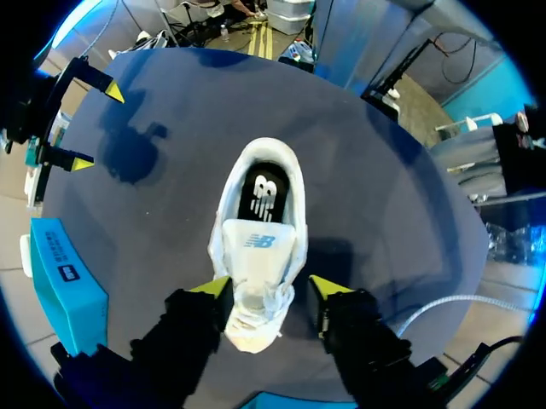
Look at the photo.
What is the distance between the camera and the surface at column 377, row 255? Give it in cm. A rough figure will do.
The depth is 26 cm.
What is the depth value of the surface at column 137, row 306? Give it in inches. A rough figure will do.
About 10 in from the camera.
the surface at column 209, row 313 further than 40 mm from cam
yes
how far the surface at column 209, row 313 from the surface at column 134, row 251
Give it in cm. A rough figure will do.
It comes to 30 cm.
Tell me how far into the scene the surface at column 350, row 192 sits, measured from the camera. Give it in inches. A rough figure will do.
Somewhere near 11 in.
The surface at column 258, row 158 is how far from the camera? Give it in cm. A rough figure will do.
Estimated at 18 cm.
